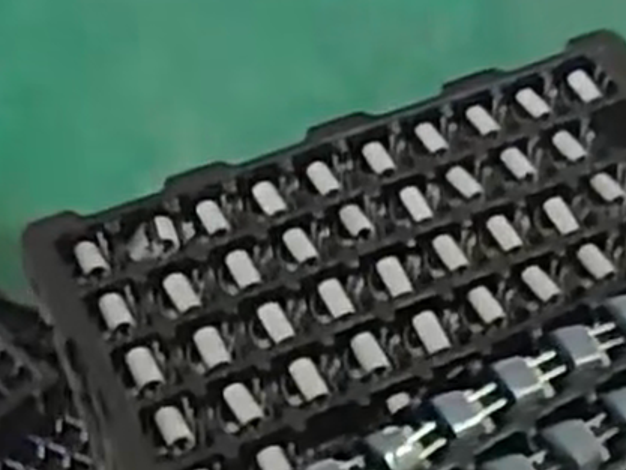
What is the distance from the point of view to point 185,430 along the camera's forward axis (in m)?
0.524

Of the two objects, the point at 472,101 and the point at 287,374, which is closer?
the point at 287,374

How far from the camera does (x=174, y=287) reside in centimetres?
57.7

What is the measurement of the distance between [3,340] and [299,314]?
37.81 inches

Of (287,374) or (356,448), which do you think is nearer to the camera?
(356,448)

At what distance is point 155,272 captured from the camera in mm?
583

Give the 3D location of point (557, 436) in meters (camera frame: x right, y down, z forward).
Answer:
(0.102, 0.084, 0.485)

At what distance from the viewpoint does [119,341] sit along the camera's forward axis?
1.842 feet

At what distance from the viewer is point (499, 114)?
0.667m

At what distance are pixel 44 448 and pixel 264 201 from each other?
0.822 metres

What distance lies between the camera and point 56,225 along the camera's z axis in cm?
59.6

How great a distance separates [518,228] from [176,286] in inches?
6.97

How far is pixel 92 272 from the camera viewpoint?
0.585m

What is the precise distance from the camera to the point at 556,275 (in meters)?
0.589

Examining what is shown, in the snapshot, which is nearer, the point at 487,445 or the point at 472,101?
the point at 487,445

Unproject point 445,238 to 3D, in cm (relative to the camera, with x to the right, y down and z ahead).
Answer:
(6.7, 0.2, 59.8)

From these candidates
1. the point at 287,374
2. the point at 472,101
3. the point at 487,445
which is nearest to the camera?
the point at 487,445

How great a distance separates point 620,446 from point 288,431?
0.143m

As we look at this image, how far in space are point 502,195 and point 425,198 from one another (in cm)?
4.0

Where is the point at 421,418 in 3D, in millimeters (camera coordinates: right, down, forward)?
(46, 77, 494)

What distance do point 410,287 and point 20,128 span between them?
4.665 feet

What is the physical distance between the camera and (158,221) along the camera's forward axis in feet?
1.979

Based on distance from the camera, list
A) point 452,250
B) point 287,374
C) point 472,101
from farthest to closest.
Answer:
point 472,101 → point 452,250 → point 287,374
